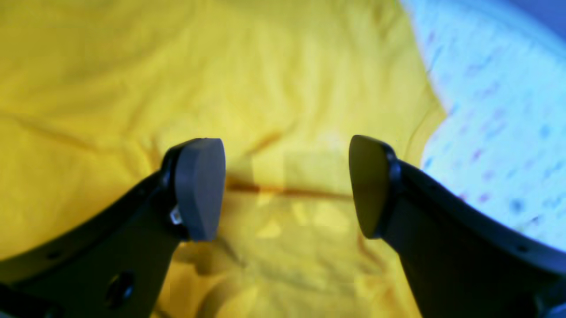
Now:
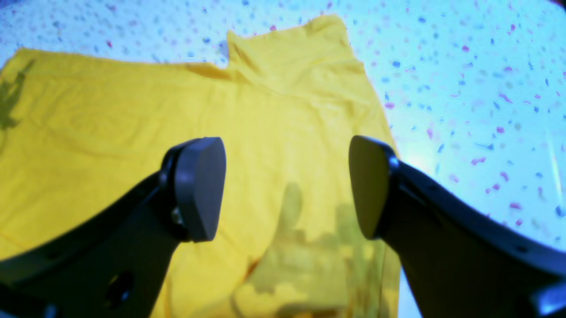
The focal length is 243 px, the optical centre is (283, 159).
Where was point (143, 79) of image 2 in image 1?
[73, 163]
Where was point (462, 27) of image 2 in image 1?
out of view
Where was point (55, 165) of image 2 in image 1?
out of view
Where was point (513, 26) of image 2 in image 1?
out of view
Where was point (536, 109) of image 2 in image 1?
out of view
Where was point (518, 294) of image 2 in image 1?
on the gripper
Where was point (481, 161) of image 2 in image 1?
out of view
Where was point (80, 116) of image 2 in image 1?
out of view
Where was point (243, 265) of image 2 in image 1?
out of view
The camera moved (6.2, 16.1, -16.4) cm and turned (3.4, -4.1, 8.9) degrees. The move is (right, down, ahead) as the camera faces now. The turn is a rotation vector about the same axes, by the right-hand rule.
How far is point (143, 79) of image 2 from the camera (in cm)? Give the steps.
In image 1: (73, 163)
Lens distortion: small
Corrected for the turn = (73, 163) rotated by (-3.4, 4.1, -8.9) degrees = (104, 206)
Disparity in y = 206 - 79 = 127 px
Pixels from centre = 206 - 159 = 47 px
Depth = (focal length * move down - pixels from centre * move ahead) / disparity = (243 * 16.1 - 47 * (-16.4)) / 127 = (3912.3 - (-770.8)) / 127 = 4683.1 / 127 = 36.9 cm
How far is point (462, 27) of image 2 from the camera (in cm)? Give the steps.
In image 1: out of view, so can't triangulate
Depth by eye: about 38.9 cm
